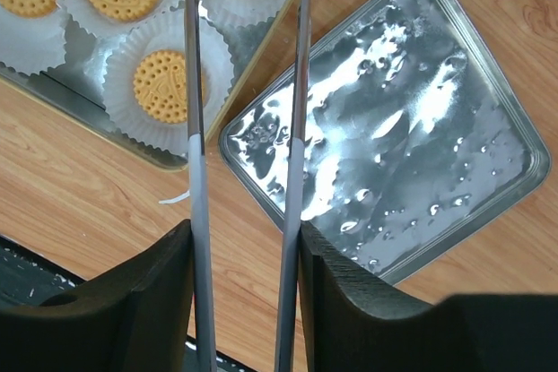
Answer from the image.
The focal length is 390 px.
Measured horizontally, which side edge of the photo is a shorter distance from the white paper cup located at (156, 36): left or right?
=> Left.
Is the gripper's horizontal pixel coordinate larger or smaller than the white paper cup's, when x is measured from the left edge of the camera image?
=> Larger.
